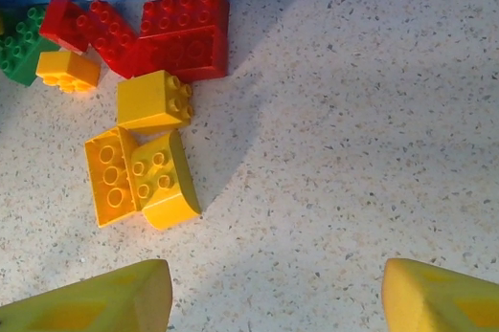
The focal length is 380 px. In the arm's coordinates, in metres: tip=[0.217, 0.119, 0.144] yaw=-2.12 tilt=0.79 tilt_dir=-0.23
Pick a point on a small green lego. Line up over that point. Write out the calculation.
Small green lego: at (16, 59)
Where the gripper would land: (347, 260)
Offset right in the picture ≈ -0.266 m
Offset up in the picture ≈ 0.163 m
Picture right, in the arm's axes = (cos(yaw), sin(yaw)) = (cos(-2.12), sin(-2.12)) = (-0.522, -0.853)
Picture up, in the arm's axes = (-sin(yaw), cos(yaw)) = (0.853, -0.522)
Move = offset right · picture right + offset up · picture up = -0.266 · (-0.522, -0.853) + 0.163 · (0.853, -0.522) = (0.278, 0.142) m
Goal = tip + move = (0.217, 0.119) + (0.278, 0.142) = (0.495, 0.261) m
Distance to move = √(0.278² + 0.142²) = 0.312 m
Already lined up (within 0.02 m)? 0.312 ≥ 0.02, so no
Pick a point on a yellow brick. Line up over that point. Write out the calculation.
Yellow brick: at (152, 99)
Where the gripper would land: (347, 260)
Offset right in the picture ≈ -0.115 m
Offset up in the picture ≈ 0.101 m
Picture right, in the arm's axes = (cos(yaw), sin(yaw)) = (cos(-2.12), sin(-2.12)) = (-0.522, -0.853)
Picture up, in the arm's axes = (-sin(yaw), cos(yaw)) = (0.853, -0.522)
Move = offset right · picture right + offset up · picture up = -0.115 · (-0.522, -0.853) + 0.101 · (0.853, -0.522) = (0.146, 0.045) m
Goal = tip + move = (0.217, 0.119) + (0.146, 0.045) = (0.363, 0.164) m
Distance to move = √(0.146² + 0.045²) = 0.153 m
Already lined up (within 0.02 m)? 0.153 ≥ 0.02, so no
